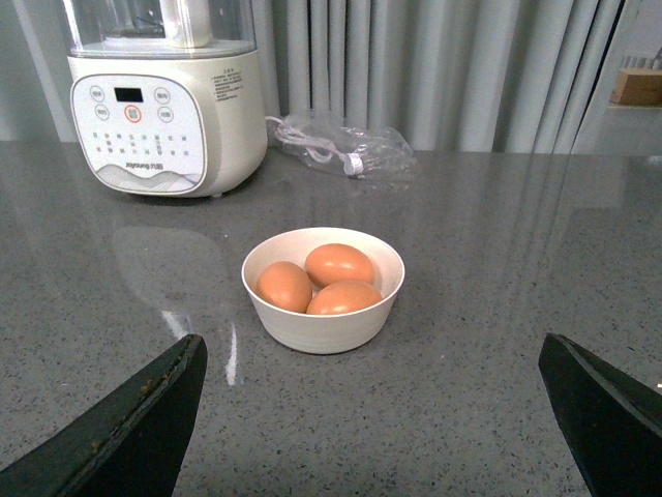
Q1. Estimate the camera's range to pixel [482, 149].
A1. 28.2 inches.

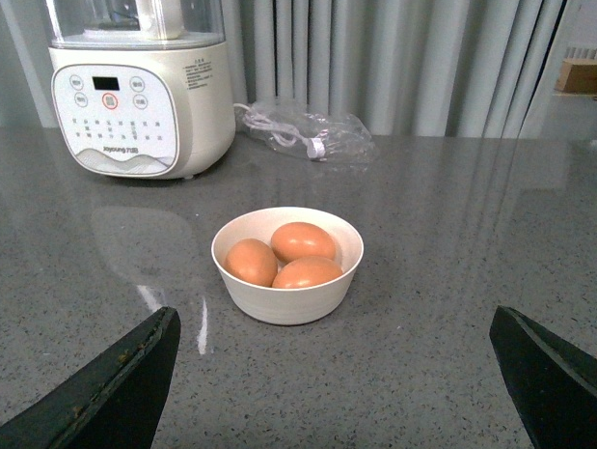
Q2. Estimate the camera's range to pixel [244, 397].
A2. 9.2 inches.

